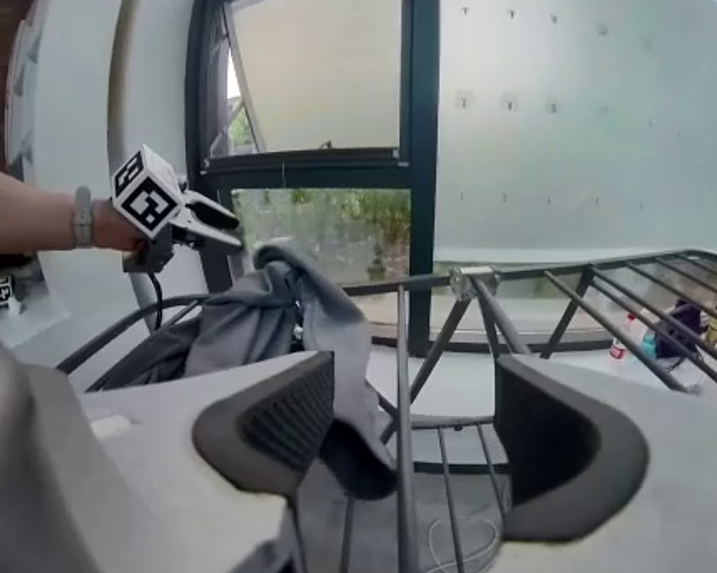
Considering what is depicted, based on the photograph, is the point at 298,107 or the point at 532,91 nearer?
the point at 532,91

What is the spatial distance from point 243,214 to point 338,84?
0.711m

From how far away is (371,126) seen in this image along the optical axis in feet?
2.585

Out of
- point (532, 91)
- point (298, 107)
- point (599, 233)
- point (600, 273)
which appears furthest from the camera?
point (298, 107)

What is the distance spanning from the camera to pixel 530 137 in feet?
1.910

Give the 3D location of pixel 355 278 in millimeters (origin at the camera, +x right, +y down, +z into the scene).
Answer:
(-15, -34, 1081)

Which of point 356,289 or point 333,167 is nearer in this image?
point 356,289

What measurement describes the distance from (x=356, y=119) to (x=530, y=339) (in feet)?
3.579

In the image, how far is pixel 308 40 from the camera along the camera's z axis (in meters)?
0.684

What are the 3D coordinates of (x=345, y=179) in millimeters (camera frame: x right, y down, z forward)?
(-51, -335, 761)

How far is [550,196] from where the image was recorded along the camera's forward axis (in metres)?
0.646

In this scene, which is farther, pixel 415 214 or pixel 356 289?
pixel 415 214

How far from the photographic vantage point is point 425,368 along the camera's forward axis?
52.1 cm

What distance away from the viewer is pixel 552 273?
385mm

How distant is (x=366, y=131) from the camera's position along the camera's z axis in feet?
2.641

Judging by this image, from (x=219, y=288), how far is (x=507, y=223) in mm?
1225

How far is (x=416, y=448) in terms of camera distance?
0.828 meters

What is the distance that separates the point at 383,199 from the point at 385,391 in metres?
0.660

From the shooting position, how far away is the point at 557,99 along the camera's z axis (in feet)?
1.610

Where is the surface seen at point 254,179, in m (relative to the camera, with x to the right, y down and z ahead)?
(-0.384, -0.366, 0.849)

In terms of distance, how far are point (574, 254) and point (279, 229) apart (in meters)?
1.195

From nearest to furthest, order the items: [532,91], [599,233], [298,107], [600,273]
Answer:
[600,273]
[532,91]
[599,233]
[298,107]

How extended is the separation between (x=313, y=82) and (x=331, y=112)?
14.3 cm
